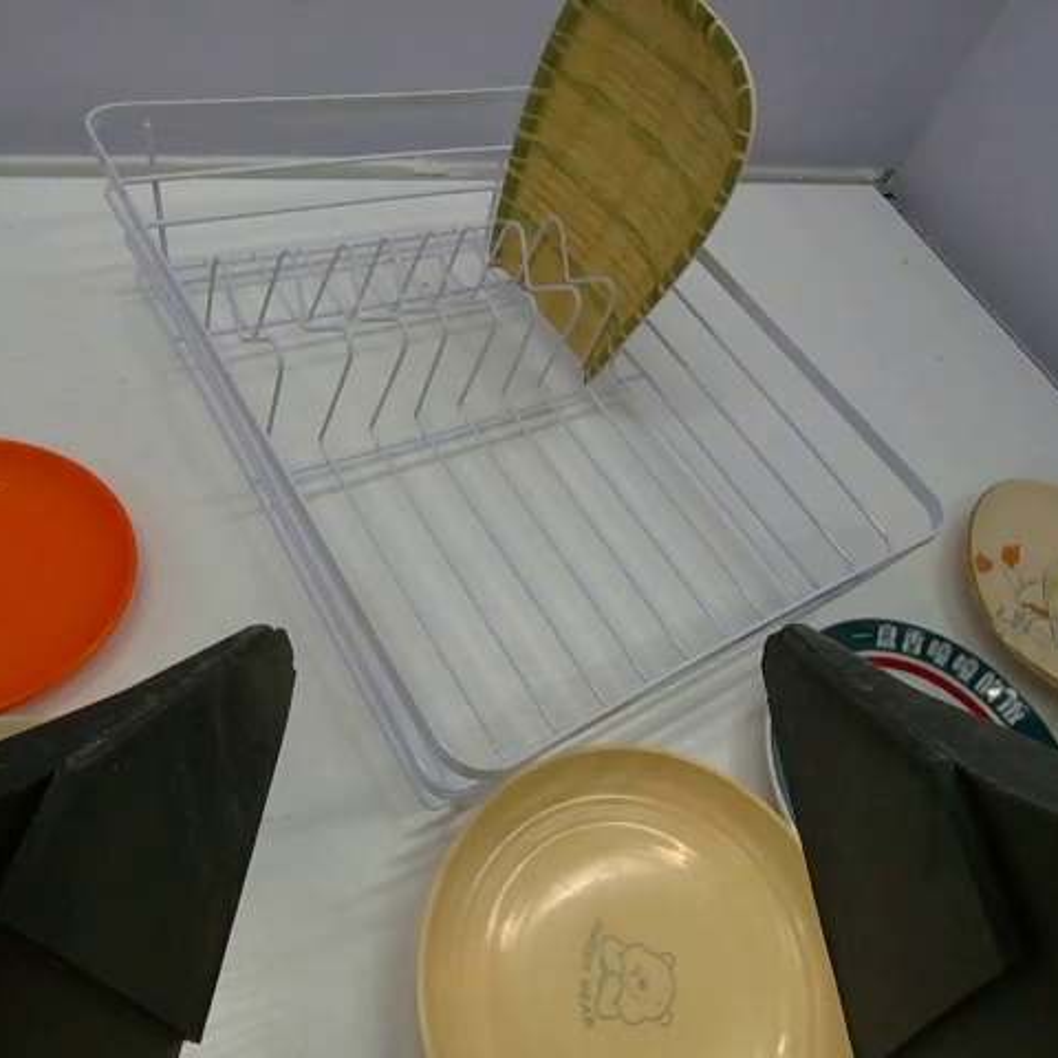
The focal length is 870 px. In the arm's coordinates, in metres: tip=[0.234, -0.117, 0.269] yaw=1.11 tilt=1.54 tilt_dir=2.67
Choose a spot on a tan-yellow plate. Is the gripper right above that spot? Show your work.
Tan-yellow plate: at (622, 909)
Where the gripper would land: (369, 959)
Error right in the picture ~ 0.111 m
Error up in the picture ~ 0.026 m
Picture right, in the arm's axes = (cos(yaw), sin(yaw)) = (cos(1.11), sin(1.11)) = (0.445, 0.896)
Picture up, in the arm's axes = (-sin(yaw), cos(yaw)) = (-0.896, 0.445)
Move = error right * picture right + error up * picture up = 0.111 * (0.445, 0.896) + 0.026 * (-0.896, 0.445) = (0.026, 0.111) m
Target = tip + move = (0.234, -0.117) + (0.026, 0.111) = (0.260, -0.006) m
Distance to move = sqrt(0.026**2 + 0.111**2) = 0.114 m
Lined up (within 0.02 m)? 0.114 >= 0.02, so no
